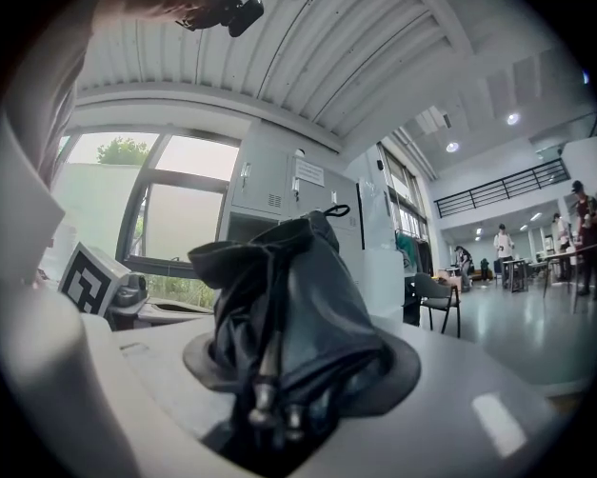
Calculate the distance from the point at (192, 246) to the point at (318, 131). (in m) Return JSON. Answer: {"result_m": 1.90}
Camera distance of the point at (192, 246)? (in m) Return JSON. Answer: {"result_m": 1.12}
Which is closest to the camera between the point at (414, 137) and the point at (326, 131)? Return JSON. Answer: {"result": "point at (326, 131)"}
What distance is the point at (335, 135) from the camera at? (in m) Return JSON. Answer: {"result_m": 1.71}
Check which of the point at (318, 131) and the point at (275, 166) is farther from the camera. Return JSON. Answer: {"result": "point at (318, 131)"}
